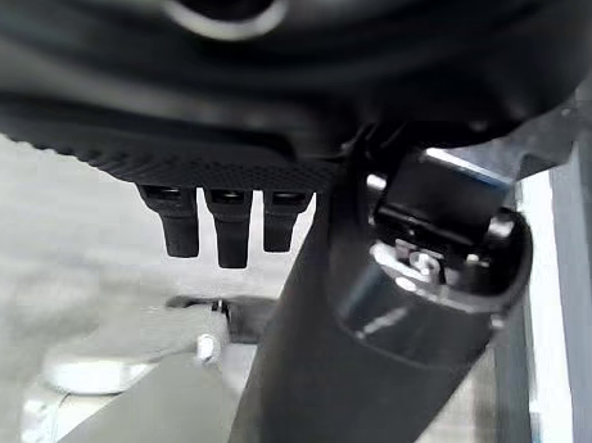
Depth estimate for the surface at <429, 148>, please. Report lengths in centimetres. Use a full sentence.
The camera sees the surface at <429, 148> at a depth of 6.3 cm.
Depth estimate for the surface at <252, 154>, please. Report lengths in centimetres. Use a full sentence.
The camera sees the surface at <252, 154> at a depth of 7.2 cm.
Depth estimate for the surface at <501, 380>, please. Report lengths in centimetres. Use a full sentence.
The camera sees the surface at <501, 380> at a depth of 67.8 cm.
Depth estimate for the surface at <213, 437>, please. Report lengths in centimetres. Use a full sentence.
The camera sees the surface at <213, 437> at a depth of 13.6 cm.
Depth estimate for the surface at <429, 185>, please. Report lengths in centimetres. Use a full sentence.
The camera sees the surface at <429, 185> at a depth of 6.5 cm.
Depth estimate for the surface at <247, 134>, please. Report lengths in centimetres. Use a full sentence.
The camera sees the surface at <247, 134> at a depth of 6.6 cm.
